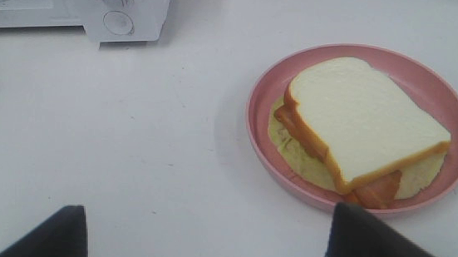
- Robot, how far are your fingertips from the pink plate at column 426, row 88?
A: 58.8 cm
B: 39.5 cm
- B
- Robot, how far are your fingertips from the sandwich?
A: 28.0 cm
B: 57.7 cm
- A
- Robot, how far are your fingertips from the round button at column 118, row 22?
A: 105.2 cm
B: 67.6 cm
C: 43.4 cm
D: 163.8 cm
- C
